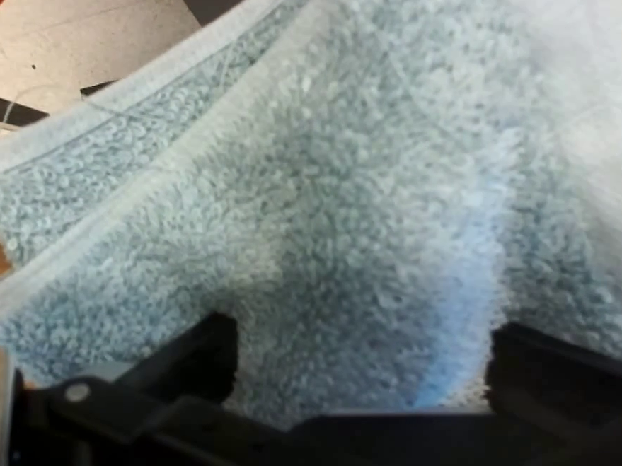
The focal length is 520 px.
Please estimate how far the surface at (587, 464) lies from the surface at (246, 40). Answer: About 4.5 in, straight-line.
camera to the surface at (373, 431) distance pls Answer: Roughly 3.7 in from the viewpoint.
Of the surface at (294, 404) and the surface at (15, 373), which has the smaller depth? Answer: The surface at (15, 373), it seems.
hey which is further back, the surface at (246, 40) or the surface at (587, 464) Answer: The surface at (246, 40) lies farther out.
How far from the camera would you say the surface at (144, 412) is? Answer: Maybe 3.6 in.
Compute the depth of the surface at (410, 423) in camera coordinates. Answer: It's about 3.8 in away.
